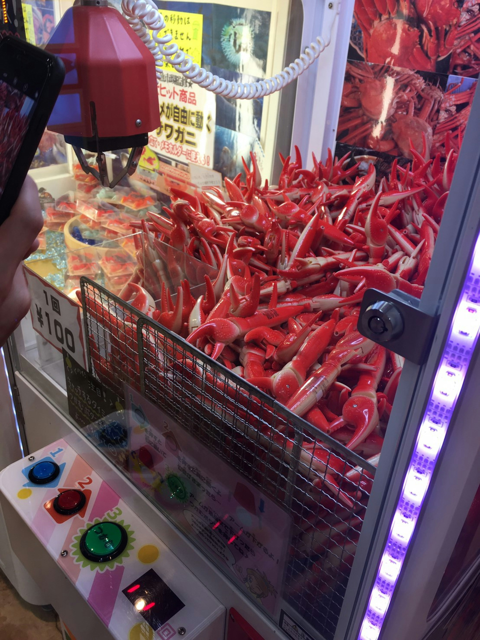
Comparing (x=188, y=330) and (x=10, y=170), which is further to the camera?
(x=188, y=330)

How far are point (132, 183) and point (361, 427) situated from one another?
5.03ft

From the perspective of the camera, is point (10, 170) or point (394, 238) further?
point (394, 238)

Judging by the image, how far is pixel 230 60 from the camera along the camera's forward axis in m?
1.75

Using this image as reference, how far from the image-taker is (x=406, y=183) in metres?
1.28

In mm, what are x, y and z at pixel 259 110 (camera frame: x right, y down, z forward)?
(68, -723, 1736)

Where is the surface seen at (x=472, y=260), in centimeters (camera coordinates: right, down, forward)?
(19, -5, 41)

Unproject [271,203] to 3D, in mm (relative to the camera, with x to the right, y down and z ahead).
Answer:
(79, -290, 1257)

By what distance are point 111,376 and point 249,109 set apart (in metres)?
1.16

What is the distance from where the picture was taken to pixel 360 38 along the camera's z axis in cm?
150

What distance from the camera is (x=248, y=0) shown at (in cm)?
162

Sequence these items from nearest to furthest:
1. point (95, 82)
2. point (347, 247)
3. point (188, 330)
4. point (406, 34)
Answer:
1. point (95, 82)
2. point (188, 330)
3. point (347, 247)
4. point (406, 34)

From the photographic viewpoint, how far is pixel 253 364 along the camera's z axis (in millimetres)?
829

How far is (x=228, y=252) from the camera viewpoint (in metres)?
1.07

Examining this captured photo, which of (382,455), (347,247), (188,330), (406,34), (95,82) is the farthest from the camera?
(406,34)

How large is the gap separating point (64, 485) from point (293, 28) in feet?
4.75

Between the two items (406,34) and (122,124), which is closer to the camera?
(122,124)

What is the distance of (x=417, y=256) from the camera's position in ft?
3.26

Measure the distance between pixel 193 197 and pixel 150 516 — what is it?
766 millimetres

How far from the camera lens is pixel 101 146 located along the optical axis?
0.81 meters

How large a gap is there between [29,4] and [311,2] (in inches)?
32.4

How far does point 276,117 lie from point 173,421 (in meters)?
1.22

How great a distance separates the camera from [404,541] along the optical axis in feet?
1.82
